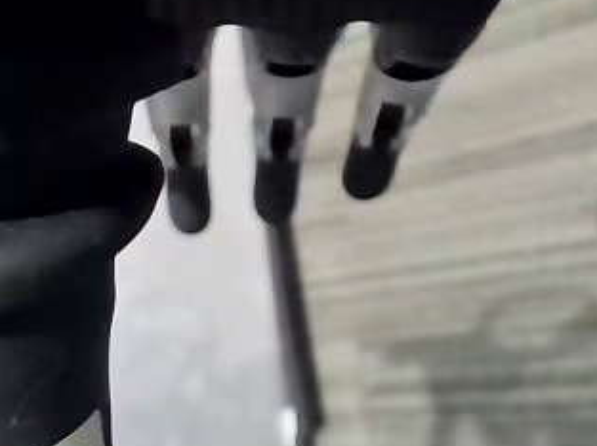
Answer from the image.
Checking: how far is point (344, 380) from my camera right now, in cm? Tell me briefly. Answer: The estimated depth of point (344, 380) from the camera is 65.6 centimeters.
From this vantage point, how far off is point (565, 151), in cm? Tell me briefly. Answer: The depth of point (565, 151) is 57.8 centimeters.
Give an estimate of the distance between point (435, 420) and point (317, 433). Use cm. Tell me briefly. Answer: The straight-line distance between point (435, 420) and point (317, 433) is 14.2 centimeters.
